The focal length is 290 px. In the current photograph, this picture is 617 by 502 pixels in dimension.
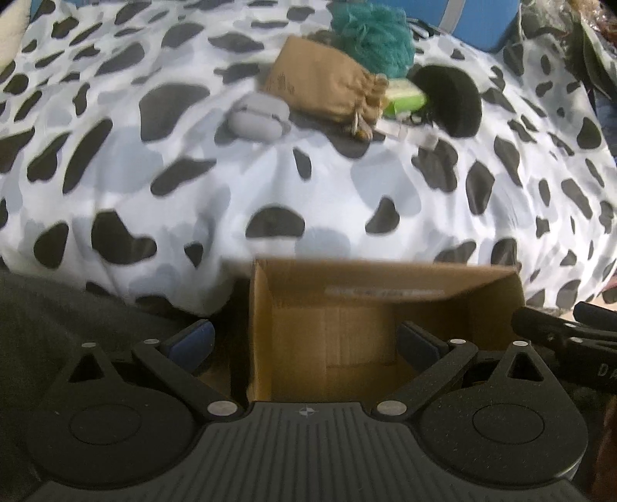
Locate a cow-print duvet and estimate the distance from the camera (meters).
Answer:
(193, 173), 0.228 meters

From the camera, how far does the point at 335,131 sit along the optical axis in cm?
27.5

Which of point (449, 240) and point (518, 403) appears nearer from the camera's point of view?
point (518, 403)

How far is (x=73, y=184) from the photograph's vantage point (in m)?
0.214

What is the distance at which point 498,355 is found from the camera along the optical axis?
7.9 cm

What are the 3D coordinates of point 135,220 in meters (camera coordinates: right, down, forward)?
(-0.155, -0.034, 0.225)

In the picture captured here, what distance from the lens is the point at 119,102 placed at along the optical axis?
9.61 inches

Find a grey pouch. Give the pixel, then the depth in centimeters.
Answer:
[256, 117], 24.3 centimeters

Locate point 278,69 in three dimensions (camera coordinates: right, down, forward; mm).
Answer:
(-30, -202, 261)

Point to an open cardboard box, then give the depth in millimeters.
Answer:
[385, 278], 243 millimeters

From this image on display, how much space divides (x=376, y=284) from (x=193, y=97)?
0.274 meters

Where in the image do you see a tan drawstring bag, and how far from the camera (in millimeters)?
(319, 87), 255 millimeters

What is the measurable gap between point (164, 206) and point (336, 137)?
178 mm

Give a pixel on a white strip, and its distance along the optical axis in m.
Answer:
(408,135), 0.296 m

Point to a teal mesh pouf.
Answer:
(371, 37)

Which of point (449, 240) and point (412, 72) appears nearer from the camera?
point (449, 240)

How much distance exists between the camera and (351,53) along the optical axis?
28.8cm

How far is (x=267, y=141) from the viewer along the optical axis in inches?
10.06

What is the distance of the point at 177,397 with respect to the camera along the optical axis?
6.5 cm

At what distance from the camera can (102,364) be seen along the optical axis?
0.222ft

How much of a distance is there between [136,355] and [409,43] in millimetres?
395

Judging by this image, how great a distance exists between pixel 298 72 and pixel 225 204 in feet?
0.535

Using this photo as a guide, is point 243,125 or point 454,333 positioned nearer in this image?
point 243,125
